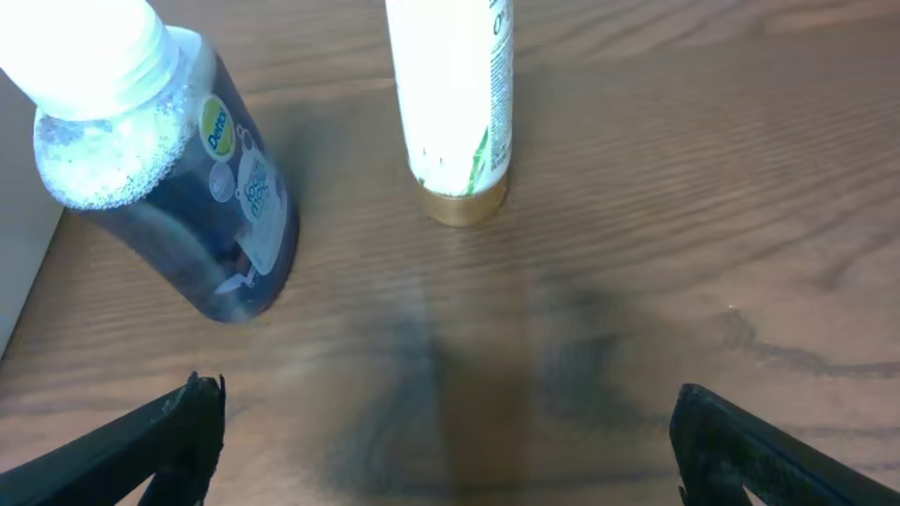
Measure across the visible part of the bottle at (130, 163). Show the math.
Physical size ≈ 7.0 cm
Endpoints: (61, 200), (243, 104)
Size in pixels = √((243 - 61)² + (200 - 104)²) = 206 px
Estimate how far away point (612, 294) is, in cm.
20.9
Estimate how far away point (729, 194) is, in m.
0.234
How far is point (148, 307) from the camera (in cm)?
21.8
